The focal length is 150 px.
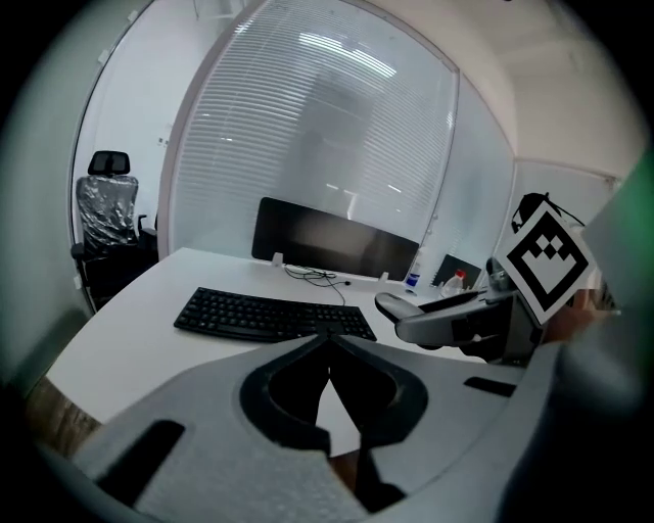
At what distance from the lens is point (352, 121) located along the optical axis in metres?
0.510

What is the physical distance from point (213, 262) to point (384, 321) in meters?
0.620

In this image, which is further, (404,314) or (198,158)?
(198,158)

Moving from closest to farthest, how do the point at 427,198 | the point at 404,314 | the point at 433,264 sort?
the point at 404,314
the point at 427,198
the point at 433,264

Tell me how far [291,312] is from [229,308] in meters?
0.141

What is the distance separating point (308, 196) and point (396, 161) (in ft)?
1.507

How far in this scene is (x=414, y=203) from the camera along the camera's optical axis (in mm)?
724

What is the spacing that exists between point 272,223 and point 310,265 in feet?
0.748

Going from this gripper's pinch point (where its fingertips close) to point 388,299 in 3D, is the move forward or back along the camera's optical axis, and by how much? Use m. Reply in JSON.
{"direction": "forward", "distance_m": 0.080}

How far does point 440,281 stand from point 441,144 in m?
0.905

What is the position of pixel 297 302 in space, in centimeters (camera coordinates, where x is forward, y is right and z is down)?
(38.8, -7.9, 11.1)

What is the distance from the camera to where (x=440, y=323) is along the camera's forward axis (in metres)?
0.119

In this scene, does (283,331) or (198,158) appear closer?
(283,331)

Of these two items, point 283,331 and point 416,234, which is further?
point 416,234

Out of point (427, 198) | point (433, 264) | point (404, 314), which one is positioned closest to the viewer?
point (404, 314)

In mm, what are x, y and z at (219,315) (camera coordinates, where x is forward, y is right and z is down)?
(268, -223, 113)

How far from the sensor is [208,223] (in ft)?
1.663

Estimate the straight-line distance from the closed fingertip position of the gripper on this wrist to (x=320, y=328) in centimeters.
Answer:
24.6

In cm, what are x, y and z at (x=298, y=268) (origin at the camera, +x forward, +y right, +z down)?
(64.3, -12.4, 3.4)

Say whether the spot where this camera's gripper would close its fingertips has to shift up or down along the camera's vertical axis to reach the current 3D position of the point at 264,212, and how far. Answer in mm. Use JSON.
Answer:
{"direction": "up", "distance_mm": 223}

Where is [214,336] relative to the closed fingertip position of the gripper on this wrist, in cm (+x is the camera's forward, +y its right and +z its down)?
(12.4, -22.2, 9.1)

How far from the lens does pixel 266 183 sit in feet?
1.714

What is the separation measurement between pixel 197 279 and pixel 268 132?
56.0 centimetres

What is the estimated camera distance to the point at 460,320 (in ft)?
0.343

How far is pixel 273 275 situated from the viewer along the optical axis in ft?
1.750

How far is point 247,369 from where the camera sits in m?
0.053

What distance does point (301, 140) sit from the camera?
1.634 feet
